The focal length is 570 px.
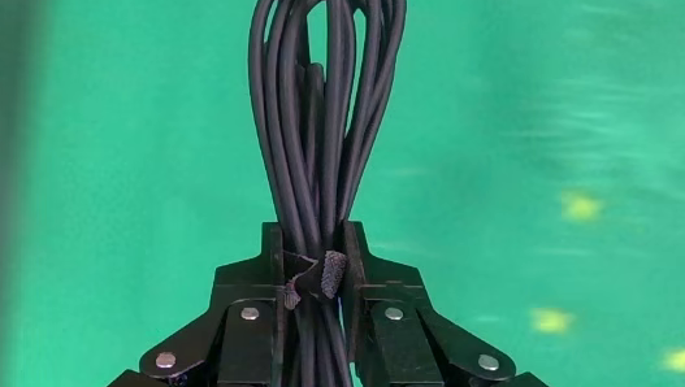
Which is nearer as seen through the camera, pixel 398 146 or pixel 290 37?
pixel 290 37

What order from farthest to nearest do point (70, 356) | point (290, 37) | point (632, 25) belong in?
point (70, 356), point (632, 25), point (290, 37)

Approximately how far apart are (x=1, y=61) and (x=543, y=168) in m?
0.340

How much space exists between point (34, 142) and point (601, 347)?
1.180ft

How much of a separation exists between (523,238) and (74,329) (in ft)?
0.962

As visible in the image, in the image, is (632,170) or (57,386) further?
(57,386)

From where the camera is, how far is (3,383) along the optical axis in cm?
39.1

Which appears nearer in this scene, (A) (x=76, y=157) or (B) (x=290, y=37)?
(B) (x=290, y=37)

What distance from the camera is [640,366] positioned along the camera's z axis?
293mm

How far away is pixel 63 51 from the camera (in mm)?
347

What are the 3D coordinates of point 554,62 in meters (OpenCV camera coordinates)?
(0.101, -0.062, 0.288)

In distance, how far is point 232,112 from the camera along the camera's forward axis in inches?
12.87

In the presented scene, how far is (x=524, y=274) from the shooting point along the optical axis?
0.988 ft

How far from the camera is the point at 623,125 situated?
0.284 metres

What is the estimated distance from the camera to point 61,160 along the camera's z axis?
1.168ft

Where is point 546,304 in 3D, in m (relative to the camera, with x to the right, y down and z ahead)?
(0.104, 0.058, 0.300)

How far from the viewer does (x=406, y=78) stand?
11.99 inches

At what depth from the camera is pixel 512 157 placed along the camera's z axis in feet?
0.973

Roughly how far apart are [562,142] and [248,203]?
0.555 ft

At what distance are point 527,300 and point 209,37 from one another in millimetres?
227

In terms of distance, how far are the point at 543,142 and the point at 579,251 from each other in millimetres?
57

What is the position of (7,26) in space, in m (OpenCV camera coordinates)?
(-0.220, -0.110, 0.355)

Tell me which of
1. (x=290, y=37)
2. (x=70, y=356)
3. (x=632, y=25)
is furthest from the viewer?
(x=70, y=356)
